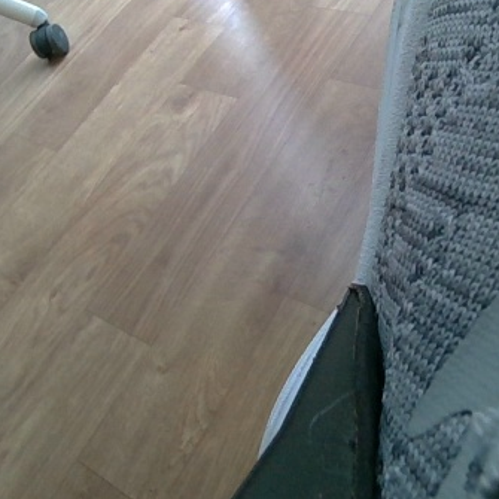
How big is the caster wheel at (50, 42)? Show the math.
Real span ≈ 5.8 cm
Endpoints: (40, 27), (60, 58)
Span in the image = sqrt((60 - 40)^2 + (58 - 27)^2) = 37 px
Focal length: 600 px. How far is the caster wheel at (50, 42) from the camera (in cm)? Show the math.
Depth = focal length * real span / span in the image = 600 * 5.8 / 37 = 94.1 cm
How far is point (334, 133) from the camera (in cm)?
72.0
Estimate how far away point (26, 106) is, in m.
0.93
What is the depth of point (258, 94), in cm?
79.8
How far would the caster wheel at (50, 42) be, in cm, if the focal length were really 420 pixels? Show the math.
Depth = focal length * real span / span in the image = 420 * 5.8 / 37 = 65.8 cm
